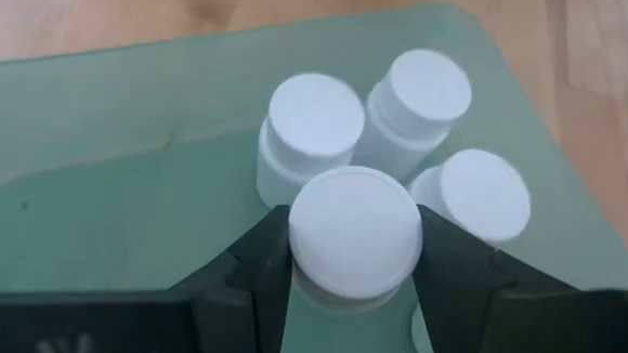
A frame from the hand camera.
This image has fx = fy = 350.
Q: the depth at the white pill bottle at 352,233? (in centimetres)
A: 9.3 cm.
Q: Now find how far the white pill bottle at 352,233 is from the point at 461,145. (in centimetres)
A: 16.0 cm.
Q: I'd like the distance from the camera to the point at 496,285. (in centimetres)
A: 6.4 cm.
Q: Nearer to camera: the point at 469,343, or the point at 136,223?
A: The point at 469,343.
